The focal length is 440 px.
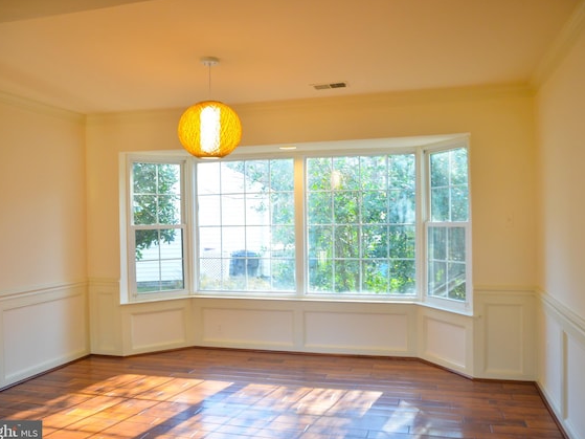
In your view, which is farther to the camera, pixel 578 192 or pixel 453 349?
pixel 453 349

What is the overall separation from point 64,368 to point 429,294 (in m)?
3.78

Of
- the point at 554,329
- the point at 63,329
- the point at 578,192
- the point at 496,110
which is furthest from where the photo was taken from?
the point at 63,329

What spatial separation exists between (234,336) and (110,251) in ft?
5.45

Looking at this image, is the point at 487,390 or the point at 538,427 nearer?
the point at 538,427

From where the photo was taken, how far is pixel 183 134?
298 cm

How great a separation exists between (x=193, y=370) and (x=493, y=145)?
3.54 meters

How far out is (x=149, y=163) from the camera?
5068 mm

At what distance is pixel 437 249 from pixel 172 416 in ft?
9.30

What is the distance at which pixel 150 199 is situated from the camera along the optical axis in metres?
5.05

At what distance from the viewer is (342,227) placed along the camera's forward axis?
4811 mm

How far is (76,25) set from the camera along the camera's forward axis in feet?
8.68

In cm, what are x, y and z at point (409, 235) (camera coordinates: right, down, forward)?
(123, 16, 462)

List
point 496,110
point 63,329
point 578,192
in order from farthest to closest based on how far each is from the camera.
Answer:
point 63,329 → point 496,110 → point 578,192

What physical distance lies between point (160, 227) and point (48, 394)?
76.8 inches

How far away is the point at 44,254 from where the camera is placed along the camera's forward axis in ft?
14.5

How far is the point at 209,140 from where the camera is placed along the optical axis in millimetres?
2933

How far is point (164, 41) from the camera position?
9.42 ft

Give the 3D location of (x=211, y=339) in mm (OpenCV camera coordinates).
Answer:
(-925, 1384, 5110)

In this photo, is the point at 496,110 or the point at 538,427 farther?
the point at 496,110

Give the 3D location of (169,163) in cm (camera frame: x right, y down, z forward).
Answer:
(-142, -64, 513)

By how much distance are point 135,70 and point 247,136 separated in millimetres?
1369

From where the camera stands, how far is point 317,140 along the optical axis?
14.5 ft
